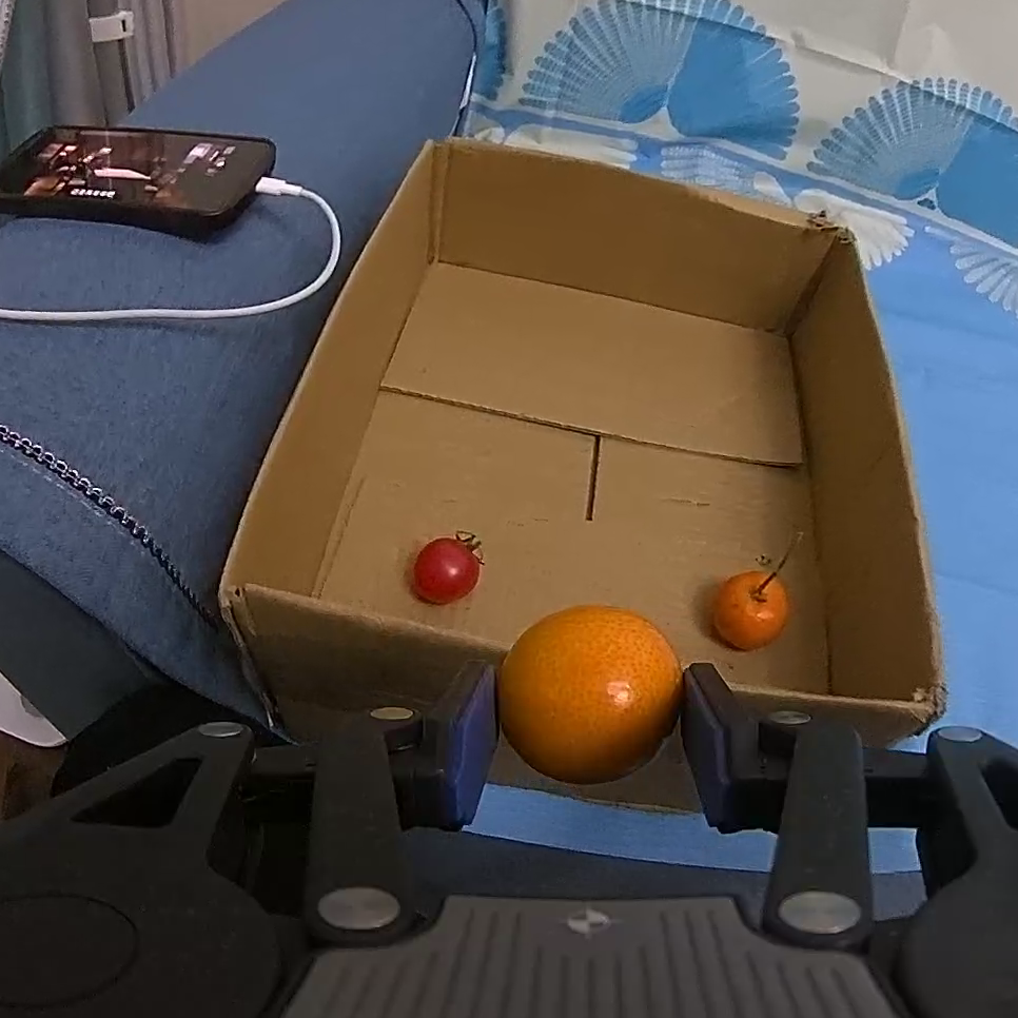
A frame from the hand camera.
**Question:** If a laser dot intended for the phone fell on the red cherry tomato near column 445, row 570, would the dot be off to the right or left of where it should be?
**Answer:** right

**Question:** If air were blown at the open cardboard box near column 891, row 463 from the photo's middle outward, which way would the open cardboard box near column 891, row 463 be pushed, left or right?
**Answer:** right

**Question:** Suppose the image were accidentally flipped left-to-right. On which side of centre would the phone then be, left or right?
**Answer:** right

**Question:** Turn the image a quarter turn anticlockwise: which of the red cherry tomato near column 445, row 570 or the phone is then nearer the left-hand edge?
**Answer:** the phone

